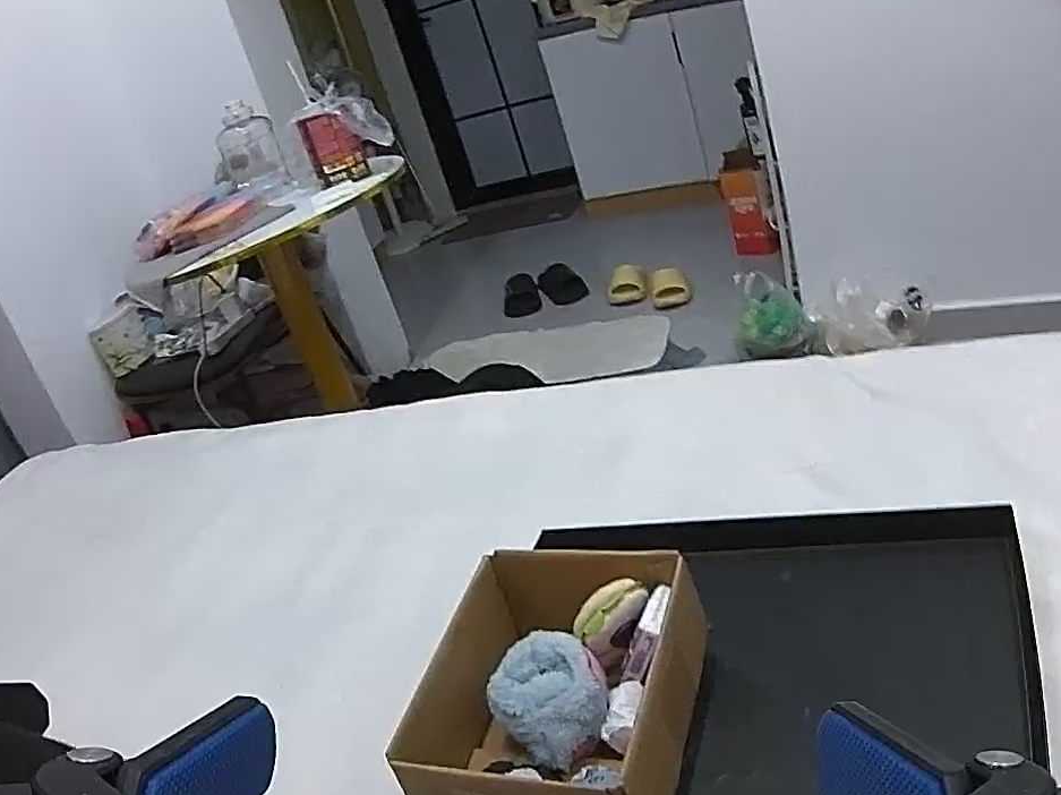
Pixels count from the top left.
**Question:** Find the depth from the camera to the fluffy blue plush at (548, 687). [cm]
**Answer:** 53.2 cm

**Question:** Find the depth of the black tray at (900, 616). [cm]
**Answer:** 57.4 cm

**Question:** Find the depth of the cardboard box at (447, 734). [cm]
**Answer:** 54.5 cm

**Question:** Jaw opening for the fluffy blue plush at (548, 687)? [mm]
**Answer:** 88 mm

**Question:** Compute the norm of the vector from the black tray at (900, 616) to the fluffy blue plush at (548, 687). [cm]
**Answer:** 26.4 cm

